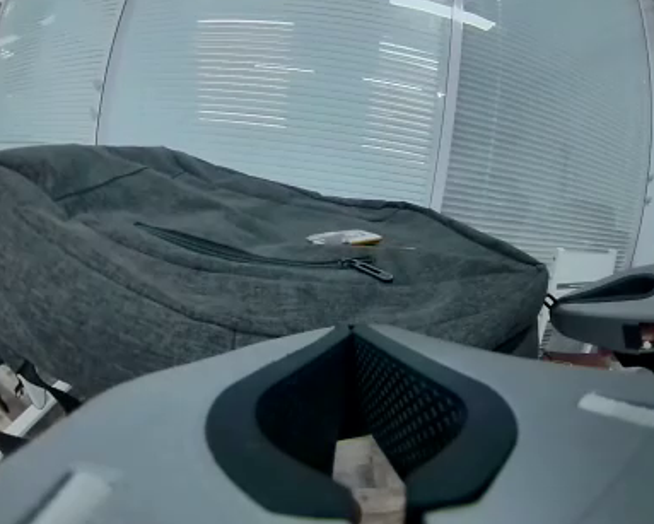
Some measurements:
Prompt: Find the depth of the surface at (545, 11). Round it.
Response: around 44cm

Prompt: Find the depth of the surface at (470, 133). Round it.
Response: around 63cm

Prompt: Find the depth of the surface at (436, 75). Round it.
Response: around 57cm

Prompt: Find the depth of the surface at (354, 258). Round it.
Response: around 20cm

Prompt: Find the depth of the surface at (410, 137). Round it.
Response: around 64cm

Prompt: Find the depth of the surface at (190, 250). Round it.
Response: around 15cm

